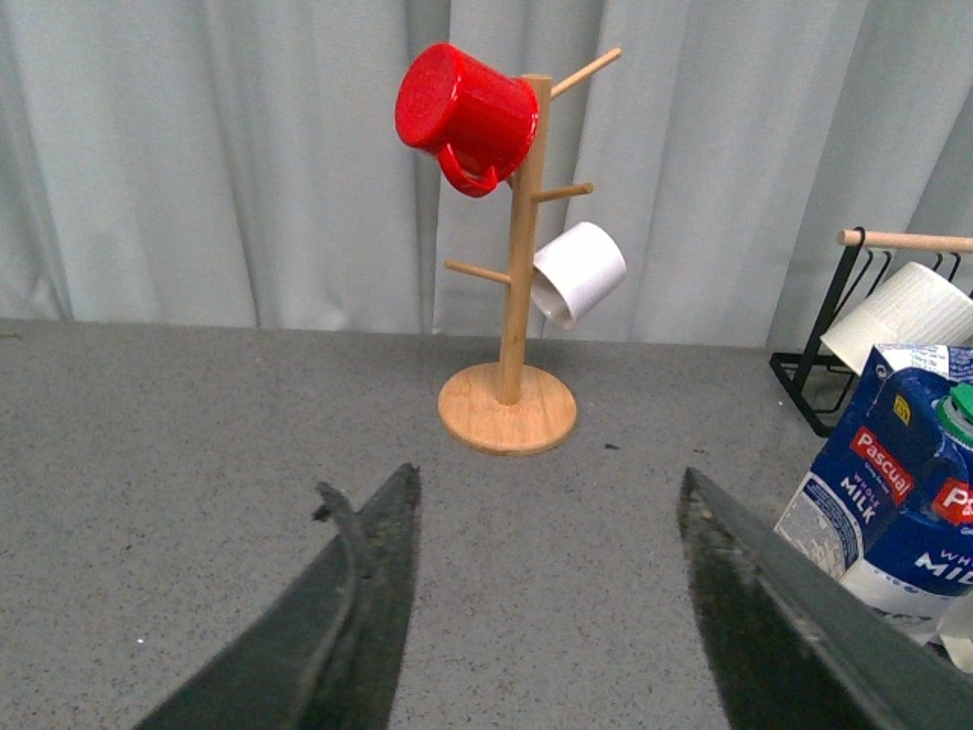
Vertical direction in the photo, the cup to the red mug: up.
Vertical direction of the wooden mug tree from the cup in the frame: down
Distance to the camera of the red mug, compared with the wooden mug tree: closer.
